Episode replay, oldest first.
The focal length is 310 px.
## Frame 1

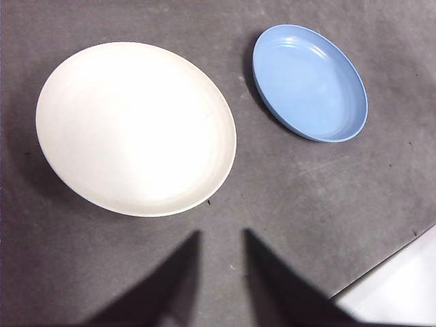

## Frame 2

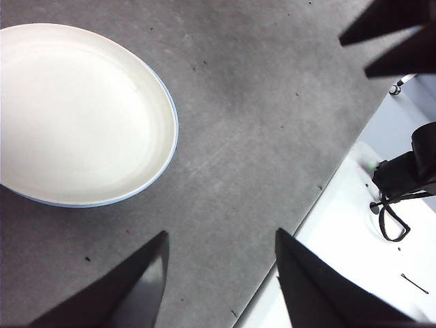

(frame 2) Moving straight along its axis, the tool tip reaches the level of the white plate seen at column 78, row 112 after 221 millimetres.
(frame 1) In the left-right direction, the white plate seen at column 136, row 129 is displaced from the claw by 96 millimetres left.
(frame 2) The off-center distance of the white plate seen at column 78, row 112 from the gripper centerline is 153 millimetres left.
